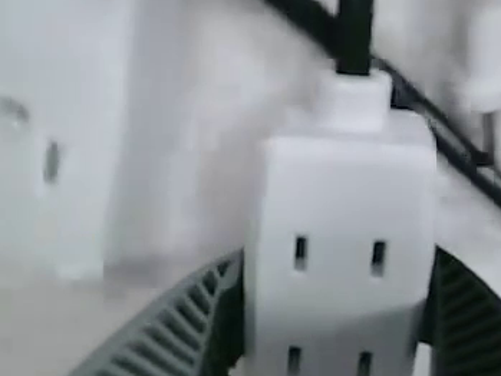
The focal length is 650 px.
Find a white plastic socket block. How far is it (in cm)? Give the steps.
Position in the image: (340, 247)
Endpoints: (254, 226), (433, 240)
Size in the image = √((433 - 254)² + (240 - 226)²) = 180 px
Actual size ≈ 2.7 cm
Depth = focal length × actual size / size in the image = 650 × 2.7 / 180 = 9.8 cm
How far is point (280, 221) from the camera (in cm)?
9.8
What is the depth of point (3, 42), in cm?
8.9
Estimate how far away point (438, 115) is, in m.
0.106
